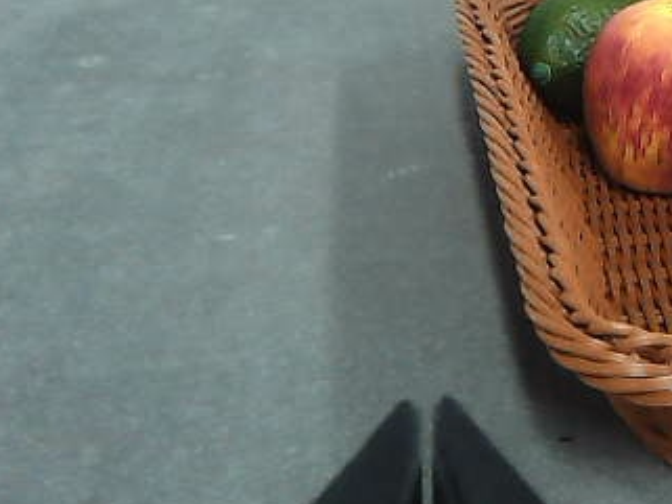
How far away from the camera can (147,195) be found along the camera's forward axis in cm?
40.8

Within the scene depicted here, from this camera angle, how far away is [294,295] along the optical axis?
1.120 feet

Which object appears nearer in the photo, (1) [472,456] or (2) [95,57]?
(1) [472,456]

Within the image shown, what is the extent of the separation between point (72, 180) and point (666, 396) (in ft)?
0.967

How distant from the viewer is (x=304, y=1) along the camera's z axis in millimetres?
583

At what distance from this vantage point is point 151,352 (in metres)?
0.325

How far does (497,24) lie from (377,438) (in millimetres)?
306

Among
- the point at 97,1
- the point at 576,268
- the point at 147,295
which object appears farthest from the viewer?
the point at 97,1

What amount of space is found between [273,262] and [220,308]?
0.099ft

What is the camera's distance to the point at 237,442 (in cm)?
28.7

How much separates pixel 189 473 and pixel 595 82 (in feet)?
0.629

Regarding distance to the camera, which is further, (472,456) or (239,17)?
(239,17)

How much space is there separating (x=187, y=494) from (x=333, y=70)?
27.8 cm

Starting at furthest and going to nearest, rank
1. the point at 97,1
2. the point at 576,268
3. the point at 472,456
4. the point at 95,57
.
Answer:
the point at 97,1 → the point at 95,57 → the point at 576,268 → the point at 472,456

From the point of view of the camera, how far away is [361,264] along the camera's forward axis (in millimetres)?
352

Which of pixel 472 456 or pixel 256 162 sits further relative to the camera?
pixel 256 162

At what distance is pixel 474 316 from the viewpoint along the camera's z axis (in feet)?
1.050

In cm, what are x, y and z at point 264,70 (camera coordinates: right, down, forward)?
(-3.8, -9.6, 50.4)

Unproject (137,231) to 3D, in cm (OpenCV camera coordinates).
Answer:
(-7.8, -0.9, 38.7)

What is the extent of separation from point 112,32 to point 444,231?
293 mm

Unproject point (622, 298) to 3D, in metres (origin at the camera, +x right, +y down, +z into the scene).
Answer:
(0.093, 0.015, 0.303)

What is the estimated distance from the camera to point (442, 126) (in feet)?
1.423

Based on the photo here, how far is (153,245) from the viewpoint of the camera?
0.378 m
